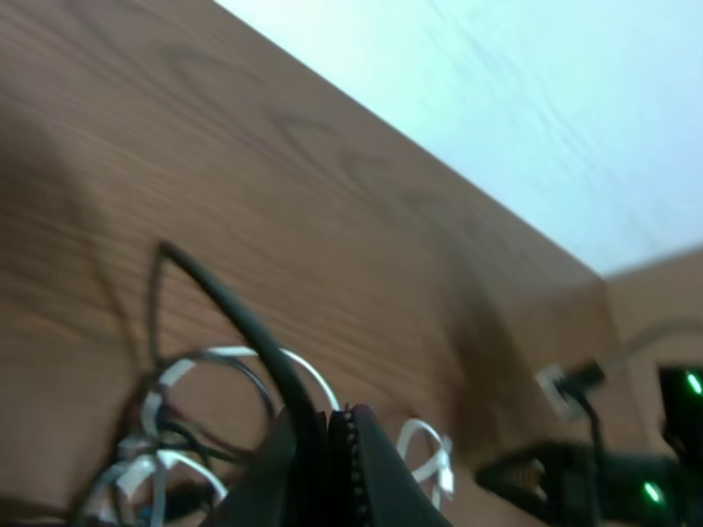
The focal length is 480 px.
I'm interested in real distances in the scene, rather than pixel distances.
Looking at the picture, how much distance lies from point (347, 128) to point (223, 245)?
9.75 inches

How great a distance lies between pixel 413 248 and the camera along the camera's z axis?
0.558 metres

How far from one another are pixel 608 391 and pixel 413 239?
21.56 inches

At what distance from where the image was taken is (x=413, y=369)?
48.0cm

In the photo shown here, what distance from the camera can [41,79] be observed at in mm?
299

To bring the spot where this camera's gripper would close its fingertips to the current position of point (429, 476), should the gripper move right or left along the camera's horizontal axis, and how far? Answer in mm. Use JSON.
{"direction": "right", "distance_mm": 78}

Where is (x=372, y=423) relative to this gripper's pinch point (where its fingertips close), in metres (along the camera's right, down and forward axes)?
(0.009, -0.006, -0.011)

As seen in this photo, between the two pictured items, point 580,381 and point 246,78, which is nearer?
point 580,381

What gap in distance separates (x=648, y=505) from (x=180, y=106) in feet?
1.561

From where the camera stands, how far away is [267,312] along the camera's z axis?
371mm

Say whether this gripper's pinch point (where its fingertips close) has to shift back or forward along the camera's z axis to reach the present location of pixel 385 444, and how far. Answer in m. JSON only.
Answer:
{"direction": "back", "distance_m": 0.019}

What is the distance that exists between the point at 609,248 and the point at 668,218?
11.5cm

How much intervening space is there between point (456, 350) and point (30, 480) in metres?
0.426

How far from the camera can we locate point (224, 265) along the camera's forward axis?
35.7 cm

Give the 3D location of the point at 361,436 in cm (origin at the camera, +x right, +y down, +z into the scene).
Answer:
(0.1, 2.9, 7.8)

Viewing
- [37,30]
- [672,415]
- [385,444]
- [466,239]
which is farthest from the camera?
[466,239]

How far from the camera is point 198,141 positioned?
0.378 meters

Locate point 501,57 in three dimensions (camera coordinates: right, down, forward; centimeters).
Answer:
(16.5, -22.8, 53.3)

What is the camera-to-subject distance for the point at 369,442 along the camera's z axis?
0.249 ft

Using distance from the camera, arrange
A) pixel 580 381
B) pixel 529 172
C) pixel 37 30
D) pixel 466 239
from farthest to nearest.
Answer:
pixel 529 172 → pixel 466 239 → pixel 580 381 → pixel 37 30

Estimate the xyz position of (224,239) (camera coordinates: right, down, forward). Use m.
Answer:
(-0.099, -0.019, 0.365)

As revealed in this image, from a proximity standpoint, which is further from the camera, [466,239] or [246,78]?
[466,239]

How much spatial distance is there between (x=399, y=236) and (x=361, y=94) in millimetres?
178

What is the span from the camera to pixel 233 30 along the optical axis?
1.500 feet

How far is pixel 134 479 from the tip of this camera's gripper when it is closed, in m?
0.223

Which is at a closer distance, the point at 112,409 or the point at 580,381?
the point at 112,409

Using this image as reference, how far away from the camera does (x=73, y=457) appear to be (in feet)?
0.802
